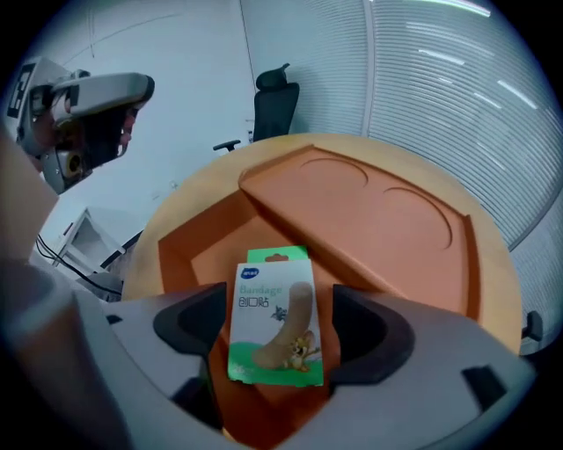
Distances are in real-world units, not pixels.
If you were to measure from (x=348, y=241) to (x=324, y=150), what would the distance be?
16.4cm

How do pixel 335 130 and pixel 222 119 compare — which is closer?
pixel 335 130

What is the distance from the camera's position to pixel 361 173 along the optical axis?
0.491 ft

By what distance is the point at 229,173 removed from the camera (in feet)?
1.09

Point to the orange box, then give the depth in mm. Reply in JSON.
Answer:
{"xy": [377, 220], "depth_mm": 102}

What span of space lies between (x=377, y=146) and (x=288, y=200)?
0.59m

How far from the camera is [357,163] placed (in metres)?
0.16

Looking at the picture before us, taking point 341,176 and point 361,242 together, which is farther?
point 341,176

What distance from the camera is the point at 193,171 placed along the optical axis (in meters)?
1.39

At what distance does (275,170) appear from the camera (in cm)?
16.6

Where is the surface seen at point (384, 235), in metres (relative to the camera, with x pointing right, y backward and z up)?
(0.084, -0.091, -0.011)

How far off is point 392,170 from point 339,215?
0.36 m

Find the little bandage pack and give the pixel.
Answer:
(274, 330)

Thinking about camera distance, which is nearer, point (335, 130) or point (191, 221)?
point (191, 221)

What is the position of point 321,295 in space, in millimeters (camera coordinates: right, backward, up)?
(39, -116, -71)

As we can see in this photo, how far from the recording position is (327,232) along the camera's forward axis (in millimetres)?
100

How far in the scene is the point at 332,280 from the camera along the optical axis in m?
0.12

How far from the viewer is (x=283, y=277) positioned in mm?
100
